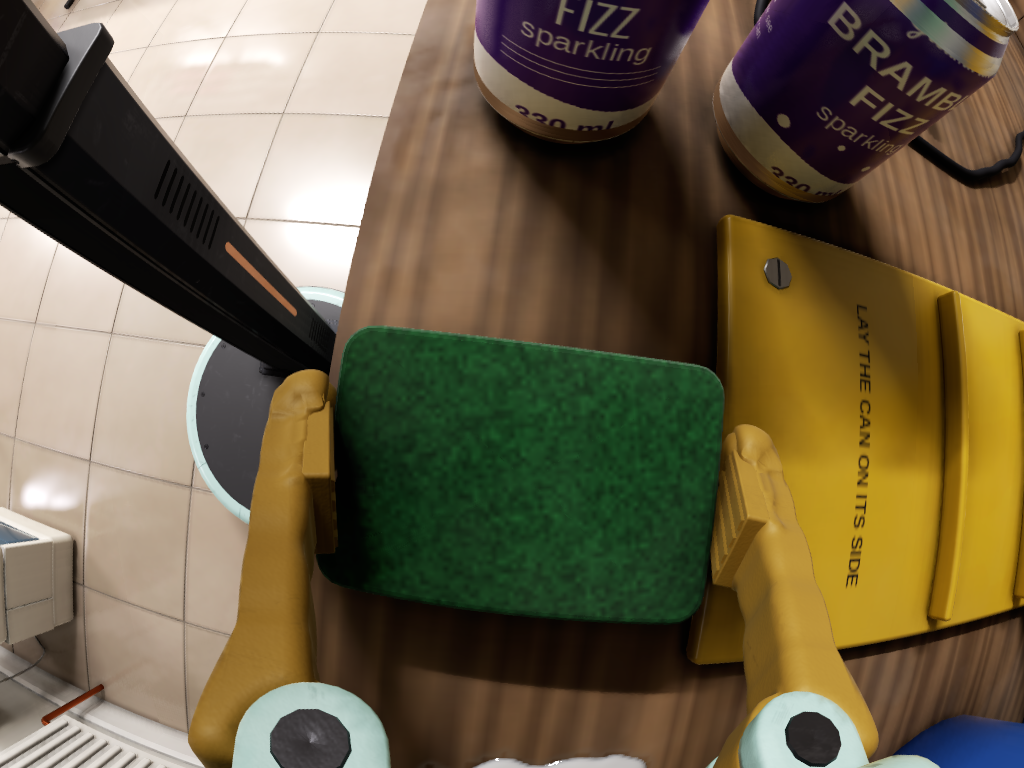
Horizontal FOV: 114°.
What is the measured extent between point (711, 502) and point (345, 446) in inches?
3.50

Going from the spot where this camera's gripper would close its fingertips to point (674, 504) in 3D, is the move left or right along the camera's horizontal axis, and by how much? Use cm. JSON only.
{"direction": "right", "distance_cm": 3.3}

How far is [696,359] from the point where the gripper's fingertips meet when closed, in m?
0.07

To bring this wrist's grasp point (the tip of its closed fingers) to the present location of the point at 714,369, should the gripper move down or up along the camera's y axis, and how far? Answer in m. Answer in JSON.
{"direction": "up", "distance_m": 0.021}

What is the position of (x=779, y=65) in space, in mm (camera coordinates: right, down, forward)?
(81, -97, 121)

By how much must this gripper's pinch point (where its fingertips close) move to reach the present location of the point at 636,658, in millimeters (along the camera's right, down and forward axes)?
(34, 70, 9)

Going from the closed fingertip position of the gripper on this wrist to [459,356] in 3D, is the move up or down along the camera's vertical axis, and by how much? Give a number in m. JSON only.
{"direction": "up", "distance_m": 0.023}

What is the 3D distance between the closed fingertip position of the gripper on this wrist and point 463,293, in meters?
0.05

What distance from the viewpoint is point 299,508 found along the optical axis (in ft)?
0.28

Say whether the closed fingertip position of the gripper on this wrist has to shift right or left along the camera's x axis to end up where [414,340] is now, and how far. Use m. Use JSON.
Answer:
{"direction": "left", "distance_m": 0.028}

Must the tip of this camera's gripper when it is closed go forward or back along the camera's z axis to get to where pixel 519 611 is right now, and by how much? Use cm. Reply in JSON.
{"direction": "back", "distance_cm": 2.4}

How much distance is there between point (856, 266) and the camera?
163mm

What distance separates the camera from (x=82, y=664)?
2.682 ft

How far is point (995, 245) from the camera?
19.2 centimetres

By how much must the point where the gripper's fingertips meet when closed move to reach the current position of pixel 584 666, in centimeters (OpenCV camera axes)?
(1.7, 7.1, 0.7)

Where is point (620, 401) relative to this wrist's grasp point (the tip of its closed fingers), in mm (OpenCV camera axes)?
(20, -12, -15)

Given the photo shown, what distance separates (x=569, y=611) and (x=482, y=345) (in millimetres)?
65

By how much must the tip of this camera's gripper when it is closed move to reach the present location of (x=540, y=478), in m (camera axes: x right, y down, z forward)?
(0.001, 0.005, -0.019)

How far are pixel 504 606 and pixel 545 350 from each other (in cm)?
6.0

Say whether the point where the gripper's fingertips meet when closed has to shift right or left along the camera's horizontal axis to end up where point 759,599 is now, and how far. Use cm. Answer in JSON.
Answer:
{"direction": "right", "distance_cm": 4.4}
